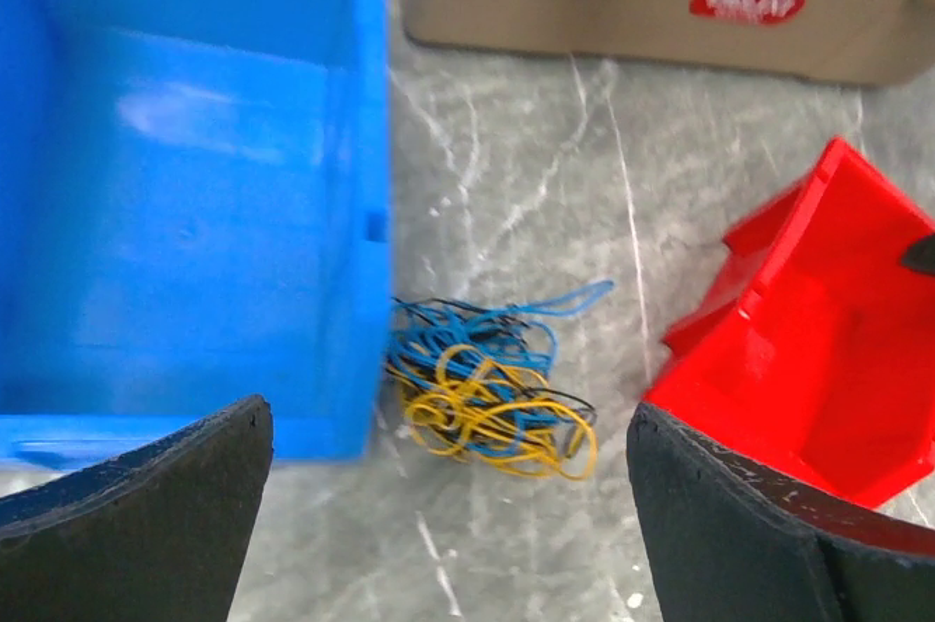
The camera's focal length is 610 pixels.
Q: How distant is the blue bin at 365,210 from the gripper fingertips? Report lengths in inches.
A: 3.2 in
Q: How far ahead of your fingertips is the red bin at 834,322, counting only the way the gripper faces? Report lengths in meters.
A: 0.179 m
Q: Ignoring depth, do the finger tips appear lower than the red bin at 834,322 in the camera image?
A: yes
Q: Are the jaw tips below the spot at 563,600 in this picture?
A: no
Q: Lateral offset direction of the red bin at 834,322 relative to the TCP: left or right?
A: right
